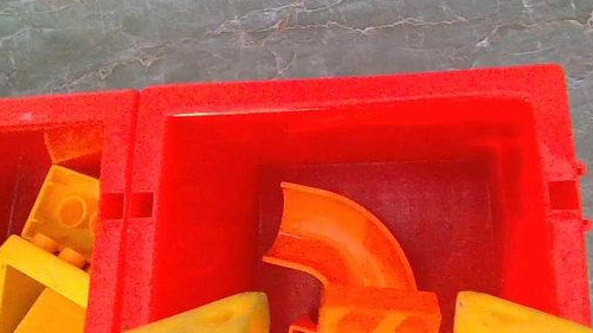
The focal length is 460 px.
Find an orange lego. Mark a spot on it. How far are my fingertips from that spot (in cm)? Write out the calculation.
Where the fingertips would meet: pixel (364, 314), depth ≈ 9.3 cm
Orange lego: pixel (64, 212), depth ≈ 18.8 cm
Forward = object depth - fingertip depth = 18.8 - 9.3 = 9.5 cm
Right of the fingertips ≈ -12.3 cm
Down from the fingertips ≈ -0.6 cm
Distance = sqrt(forward^2 + right^2 + down^2) = sqrt(9.5^2 + (-12.3)^2 + (-0.6)^2) = 15.6 cm
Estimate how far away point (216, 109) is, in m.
0.131
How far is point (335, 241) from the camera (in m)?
0.173
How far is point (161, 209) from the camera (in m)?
0.126
